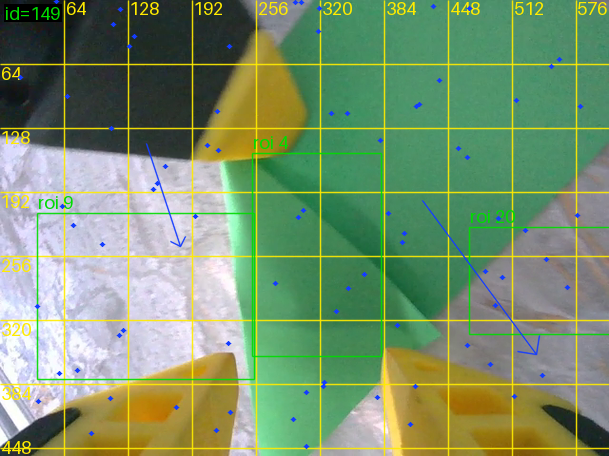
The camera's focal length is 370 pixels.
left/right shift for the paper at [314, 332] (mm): right: 2
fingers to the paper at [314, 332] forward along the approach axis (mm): 36
